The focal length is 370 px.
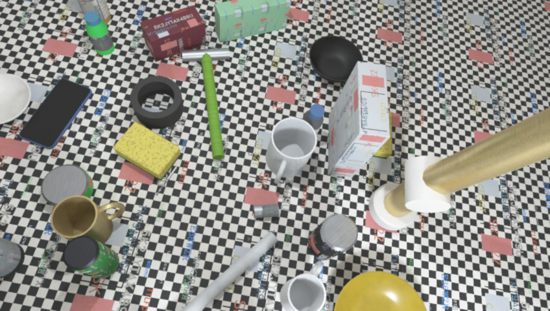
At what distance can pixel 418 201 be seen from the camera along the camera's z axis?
637 mm

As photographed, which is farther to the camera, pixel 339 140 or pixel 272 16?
pixel 272 16

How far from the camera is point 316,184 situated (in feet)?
2.665

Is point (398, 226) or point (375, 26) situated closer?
point (398, 226)

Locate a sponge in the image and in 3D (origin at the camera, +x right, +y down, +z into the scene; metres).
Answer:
(147, 150), at (-0.258, -0.010, 0.754)

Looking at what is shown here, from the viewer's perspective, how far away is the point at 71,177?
2.337 feet

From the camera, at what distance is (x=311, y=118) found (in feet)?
2.504

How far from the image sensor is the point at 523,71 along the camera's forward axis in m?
1.029

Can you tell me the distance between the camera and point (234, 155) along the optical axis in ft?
2.671

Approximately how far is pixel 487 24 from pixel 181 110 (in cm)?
90.9

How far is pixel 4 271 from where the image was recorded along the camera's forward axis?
0.636 metres

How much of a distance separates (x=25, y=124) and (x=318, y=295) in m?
0.680

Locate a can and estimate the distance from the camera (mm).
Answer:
(66,183), 707 mm

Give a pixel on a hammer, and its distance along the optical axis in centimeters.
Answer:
[210,92], 83.9 centimeters

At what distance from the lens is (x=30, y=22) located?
2.882 feet

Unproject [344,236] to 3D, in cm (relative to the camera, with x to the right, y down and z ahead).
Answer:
(12.1, 14.2, 64.9)

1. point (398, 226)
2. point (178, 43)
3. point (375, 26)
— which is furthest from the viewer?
point (375, 26)

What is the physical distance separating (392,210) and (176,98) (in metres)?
0.508

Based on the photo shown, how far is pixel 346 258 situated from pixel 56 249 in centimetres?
55.5

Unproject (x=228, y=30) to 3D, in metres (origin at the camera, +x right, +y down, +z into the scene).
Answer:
(-0.112, -0.302, 0.900)
